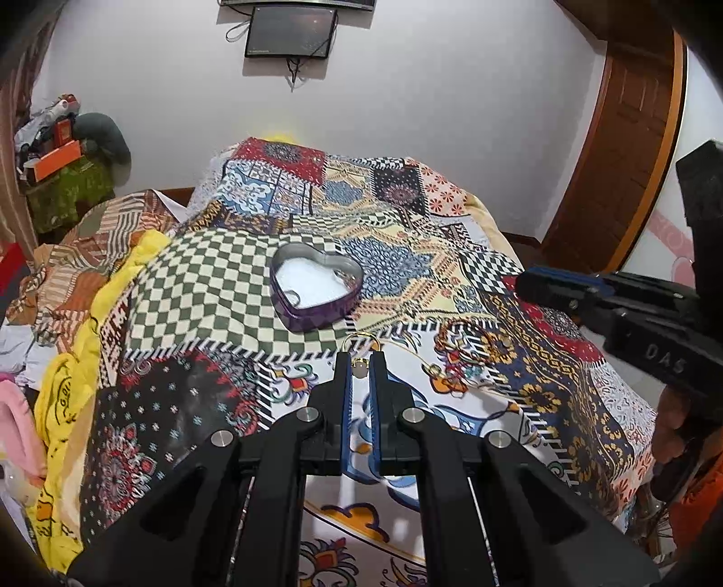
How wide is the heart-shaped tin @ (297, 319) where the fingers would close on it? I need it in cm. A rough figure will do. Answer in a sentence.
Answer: The true width of the heart-shaped tin @ (297, 319) is 9 centimeters.
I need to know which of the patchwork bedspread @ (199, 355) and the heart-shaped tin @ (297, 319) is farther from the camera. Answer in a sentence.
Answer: Comparing the heart-shaped tin @ (297, 319) and the patchwork bedspread @ (199, 355), the more distant object is the heart-shaped tin.
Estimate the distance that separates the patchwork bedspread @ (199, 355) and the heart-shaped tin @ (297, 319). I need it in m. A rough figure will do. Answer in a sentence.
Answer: The distance separating the patchwork bedspread @ (199, 355) and the heart-shaped tin @ (297, 319) is roughly 0.10 meters.
